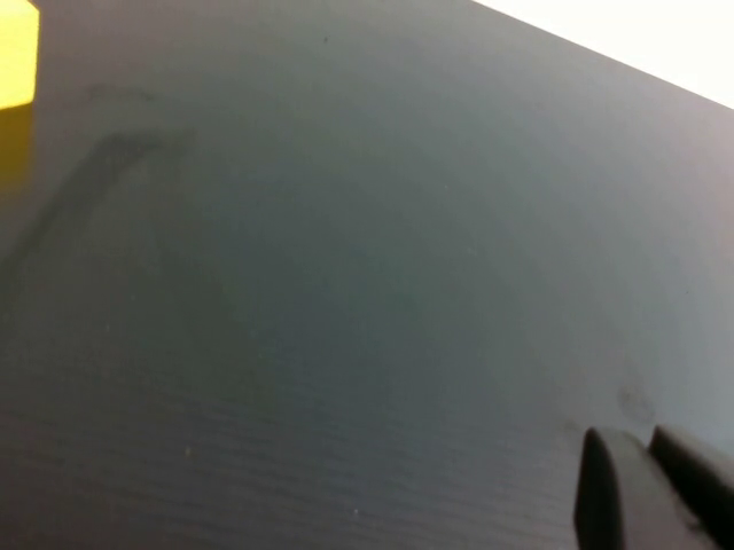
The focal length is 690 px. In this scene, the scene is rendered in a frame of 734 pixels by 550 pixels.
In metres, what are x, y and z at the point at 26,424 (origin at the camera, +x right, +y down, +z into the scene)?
(-0.066, 0.028, 0.139)

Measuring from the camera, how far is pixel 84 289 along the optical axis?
0.167 meters

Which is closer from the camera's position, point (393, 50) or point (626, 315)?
point (626, 315)

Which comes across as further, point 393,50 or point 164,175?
point 393,50

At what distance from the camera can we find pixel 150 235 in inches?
7.37

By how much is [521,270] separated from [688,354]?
0.065m

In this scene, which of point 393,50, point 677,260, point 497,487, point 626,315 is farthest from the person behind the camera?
point 393,50

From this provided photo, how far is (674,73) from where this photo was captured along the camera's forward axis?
44.6cm

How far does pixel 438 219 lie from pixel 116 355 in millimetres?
127

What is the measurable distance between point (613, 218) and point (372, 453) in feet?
0.590

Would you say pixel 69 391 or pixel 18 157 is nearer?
pixel 69 391

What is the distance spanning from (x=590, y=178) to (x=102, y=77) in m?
0.207

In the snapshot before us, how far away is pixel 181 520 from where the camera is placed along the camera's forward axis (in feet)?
0.449

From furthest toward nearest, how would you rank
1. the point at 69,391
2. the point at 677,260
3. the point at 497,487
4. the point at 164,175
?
the point at 677,260 > the point at 164,175 > the point at 497,487 > the point at 69,391

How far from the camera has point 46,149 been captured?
195 millimetres

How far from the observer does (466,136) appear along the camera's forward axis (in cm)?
29.8

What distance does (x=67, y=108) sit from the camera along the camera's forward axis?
0.212 metres

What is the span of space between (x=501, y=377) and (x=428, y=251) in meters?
0.051

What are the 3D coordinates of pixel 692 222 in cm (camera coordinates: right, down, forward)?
(15.3, -2.8, 32.0)

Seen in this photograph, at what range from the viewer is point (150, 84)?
0.238 m

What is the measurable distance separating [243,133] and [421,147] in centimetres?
7.5

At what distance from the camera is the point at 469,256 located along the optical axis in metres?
0.236

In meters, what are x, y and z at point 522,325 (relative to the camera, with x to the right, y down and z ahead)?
(0.052, 0.014, 0.220)
